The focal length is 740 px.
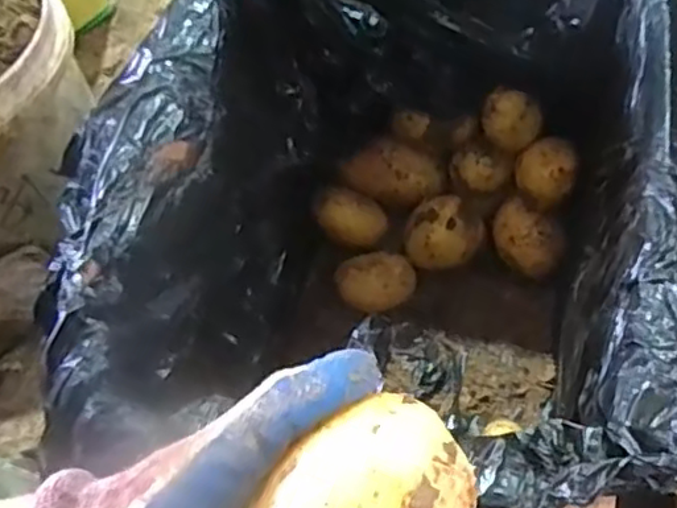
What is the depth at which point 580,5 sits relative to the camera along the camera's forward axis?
62.1cm

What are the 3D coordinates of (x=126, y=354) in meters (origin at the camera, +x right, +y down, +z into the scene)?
(-0.119, 0.059, 0.456)

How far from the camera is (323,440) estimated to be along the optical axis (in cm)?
24.5

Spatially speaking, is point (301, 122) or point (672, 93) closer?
point (672, 93)

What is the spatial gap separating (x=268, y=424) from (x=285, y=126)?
0.489 meters

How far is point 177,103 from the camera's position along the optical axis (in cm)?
53.6

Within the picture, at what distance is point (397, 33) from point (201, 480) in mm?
530

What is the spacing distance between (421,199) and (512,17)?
0.771 ft

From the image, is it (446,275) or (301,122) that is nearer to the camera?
(301,122)

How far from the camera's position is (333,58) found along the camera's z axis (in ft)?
2.405

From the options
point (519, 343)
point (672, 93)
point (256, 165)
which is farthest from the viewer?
point (519, 343)

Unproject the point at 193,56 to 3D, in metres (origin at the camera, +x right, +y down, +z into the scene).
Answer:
(-0.099, -0.141, 0.561)

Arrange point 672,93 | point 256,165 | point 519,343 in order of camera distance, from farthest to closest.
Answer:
point 519,343 → point 256,165 → point 672,93

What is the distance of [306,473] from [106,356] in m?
0.232

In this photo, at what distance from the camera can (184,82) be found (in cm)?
55.2

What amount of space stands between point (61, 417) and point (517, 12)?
484mm

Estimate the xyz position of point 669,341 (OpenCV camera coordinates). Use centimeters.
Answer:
(19.0, 5.0, 40.0)

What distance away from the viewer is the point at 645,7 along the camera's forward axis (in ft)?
1.814

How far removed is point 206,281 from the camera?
1.831 ft

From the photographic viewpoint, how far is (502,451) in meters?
0.382

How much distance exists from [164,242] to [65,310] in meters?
0.087

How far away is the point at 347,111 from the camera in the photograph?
782 millimetres
